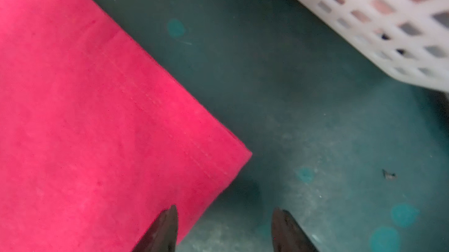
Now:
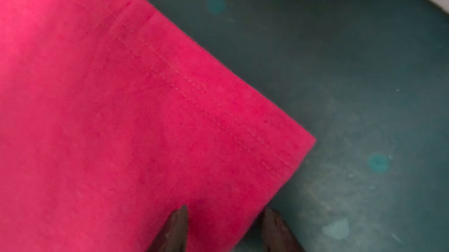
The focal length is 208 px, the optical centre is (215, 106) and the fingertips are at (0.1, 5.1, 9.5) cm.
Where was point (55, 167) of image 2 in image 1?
[18, 167]
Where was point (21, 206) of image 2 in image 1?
out of view
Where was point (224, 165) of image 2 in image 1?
[173, 172]
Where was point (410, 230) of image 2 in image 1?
[327, 231]
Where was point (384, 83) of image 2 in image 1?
[313, 107]
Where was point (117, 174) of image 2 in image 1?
[77, 175]
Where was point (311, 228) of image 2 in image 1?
[246, 228]
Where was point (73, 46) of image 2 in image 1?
[40, 56]
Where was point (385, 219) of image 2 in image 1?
[307, 222]
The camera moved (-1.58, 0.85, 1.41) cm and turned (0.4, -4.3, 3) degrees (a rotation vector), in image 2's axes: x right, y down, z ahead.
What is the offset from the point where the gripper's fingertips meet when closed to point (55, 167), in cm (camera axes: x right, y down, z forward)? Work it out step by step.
Match in image 1: (18, 167)
Lens distortion: small
Without the rotation = (18, 167) rotated by (-0.4, 4.3, -3) degrees = (49, 174)
Disparity in y = 174 - 167 = 7 px, too small to triangulate
Depth ≈ 10.6 cm
Right of the camera ≈ -8.2 cm
Down from the camera ≈ 2.9 cm
From the fingertips = (right, down, depth) - fingertips = (-8.2, 2.9, 10.6) - (0.1, 5.1, 9.5) = (-8.3, -2.2, 1.1) cm
Is that point where the fingertips would close? no
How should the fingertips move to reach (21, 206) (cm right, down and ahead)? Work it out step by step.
Match in image 1: out of view, so can't triangulate
Depth ≈ 10.6 cm
Right of the camera ≈ -10.0 cm
Down from the camera ≈ 4.7 cm
From the fingertips = (right, down, depth) - fingertips = (-10.0, 4.7, 10.6) - (0.1, 5.1, 9.5) = (-10.1, -0.4, 1.1) cm
Is that point where the fingertips would close? no
